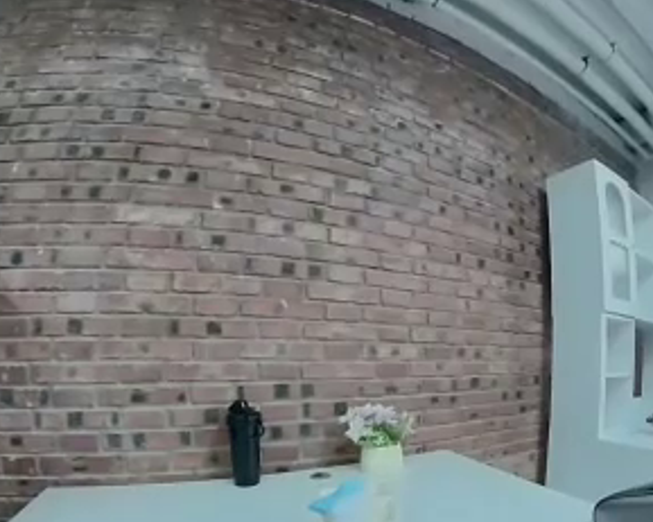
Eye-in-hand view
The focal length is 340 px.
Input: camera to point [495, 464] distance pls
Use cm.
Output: approximately 104.2 centimetres
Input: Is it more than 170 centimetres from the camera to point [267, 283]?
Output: no
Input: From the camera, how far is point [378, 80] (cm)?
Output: approximately 127.2 centimetres
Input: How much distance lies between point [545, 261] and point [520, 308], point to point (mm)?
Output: approximately 300 millimetres
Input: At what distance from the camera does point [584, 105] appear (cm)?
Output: approximately 160.7 centimetres
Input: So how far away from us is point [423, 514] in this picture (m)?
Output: approximately 0.530 metres
